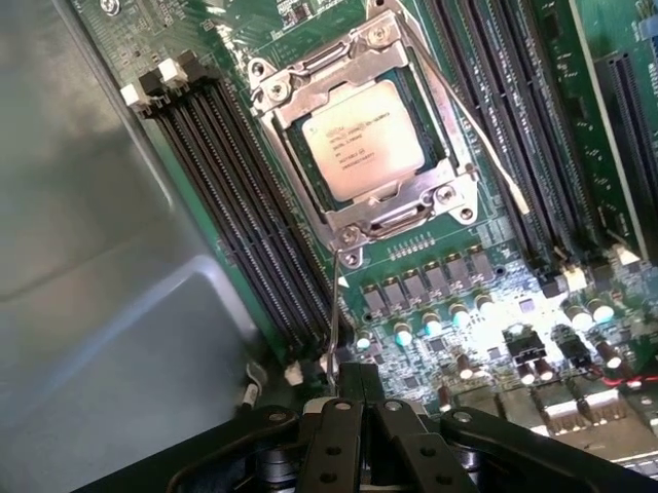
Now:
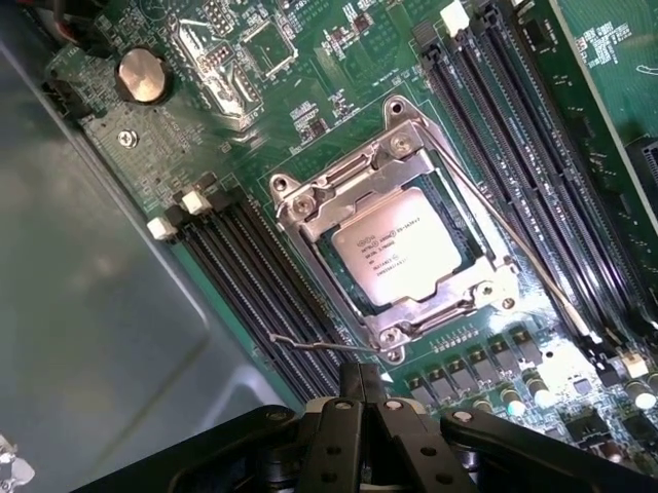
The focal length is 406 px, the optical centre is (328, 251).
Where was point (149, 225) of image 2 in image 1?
[123, 91]
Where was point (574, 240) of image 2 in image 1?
[535, 156]
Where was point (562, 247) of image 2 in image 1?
[523, 160]
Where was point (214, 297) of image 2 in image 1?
[182, 182]
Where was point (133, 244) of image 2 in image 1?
[105, 115]
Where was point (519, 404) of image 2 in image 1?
[465, 316]
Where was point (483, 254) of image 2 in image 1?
[446, 157]
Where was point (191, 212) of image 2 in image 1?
[166, 80]
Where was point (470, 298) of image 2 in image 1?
[429, 203]
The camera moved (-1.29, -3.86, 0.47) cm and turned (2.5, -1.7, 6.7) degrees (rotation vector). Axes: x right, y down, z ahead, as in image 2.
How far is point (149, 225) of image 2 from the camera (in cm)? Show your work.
Same point in image 1: (123, 91)
Lens distortion: small
Without the rotation = (123, 91) rotated by (-2.5, 1.7, -6.7) degrees = (125, 137)
Disparity in y = 137 - 225 = -88 px
Pixels from centre = 137 - 251 = -114 px
Depth = (focal length * move down - pixels from centre * move ahead) / disparity = (406 * (-3.86) - (-114) * 0.47) / (-88) = (-1567.16 - (-53.58)) / (-88) = -1513.58 / (-88) = 17.2 cm
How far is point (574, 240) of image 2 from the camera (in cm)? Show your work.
Same point in image 1: (535, 156)
Lens distortion: small
Without the rotation = (535, 156) rotated by (-2.5, 1.7, -6.7) degrees = (536, 149)
Disparity in y = 149 - 240 = -91 px
Pixels from centre = 149 - 251 = -102 px
Depth = (focal length * move down - pixels from centre * move ahead) / disparity = (406 * (-3.86) - (-102) * 0.47) / (-91) = (-1567.16 - (-47.94)) / (-91) = -1519.22 / (-91) = 16.7 cm
